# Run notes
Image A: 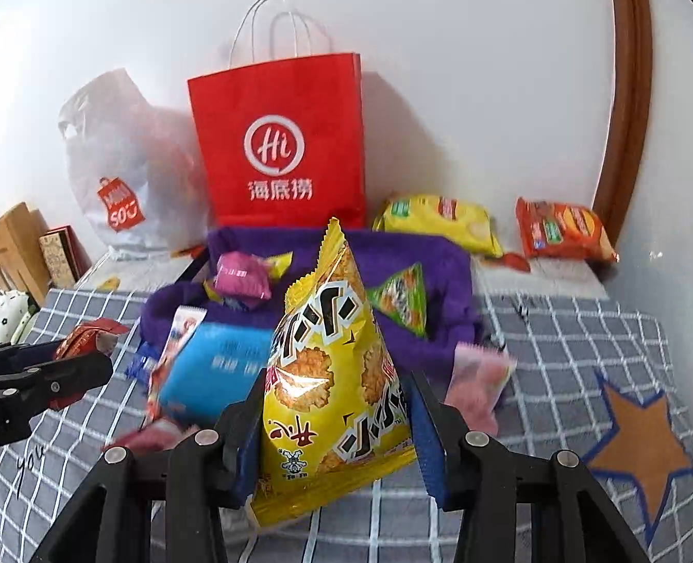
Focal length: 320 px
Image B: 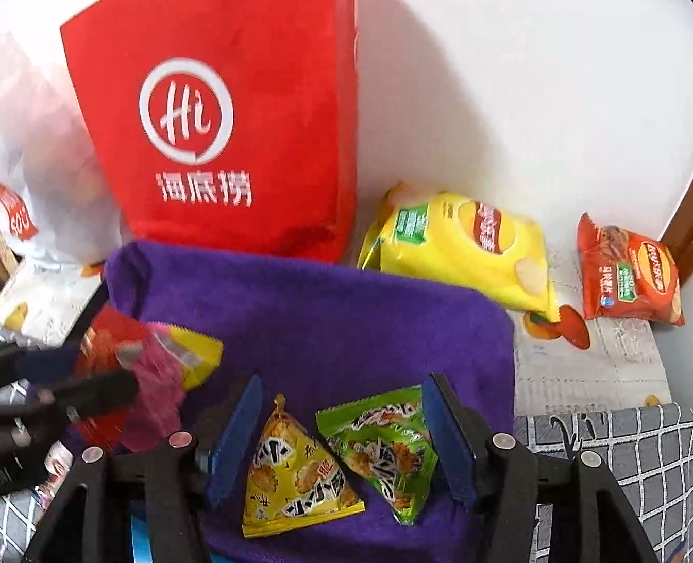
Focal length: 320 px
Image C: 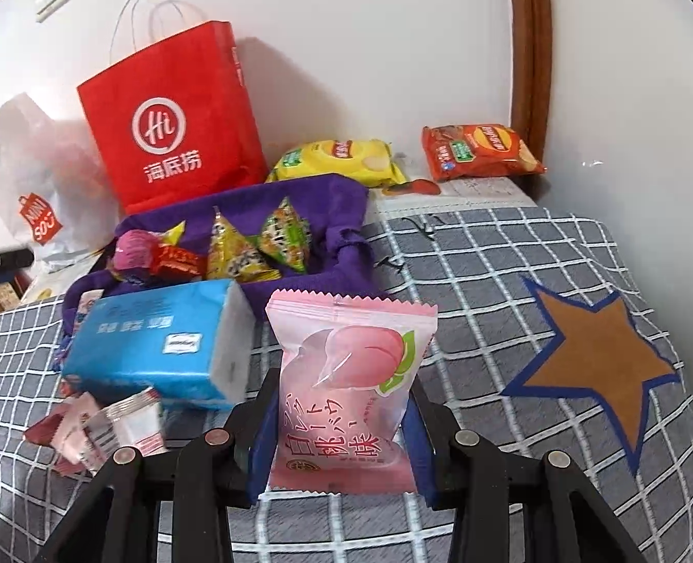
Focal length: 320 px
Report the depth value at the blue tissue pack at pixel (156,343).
18.1cm

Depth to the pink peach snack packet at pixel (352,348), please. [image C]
8.8cm

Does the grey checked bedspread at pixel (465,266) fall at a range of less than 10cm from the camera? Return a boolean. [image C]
false

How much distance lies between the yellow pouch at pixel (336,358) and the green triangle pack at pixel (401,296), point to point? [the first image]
23.2cm

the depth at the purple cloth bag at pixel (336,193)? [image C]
36.5cm

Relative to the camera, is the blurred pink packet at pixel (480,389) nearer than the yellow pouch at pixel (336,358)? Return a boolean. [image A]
false

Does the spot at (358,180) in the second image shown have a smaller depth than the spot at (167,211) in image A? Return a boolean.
true

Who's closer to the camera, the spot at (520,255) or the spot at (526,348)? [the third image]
the spot at (526,348)

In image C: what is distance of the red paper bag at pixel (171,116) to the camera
33.1cm

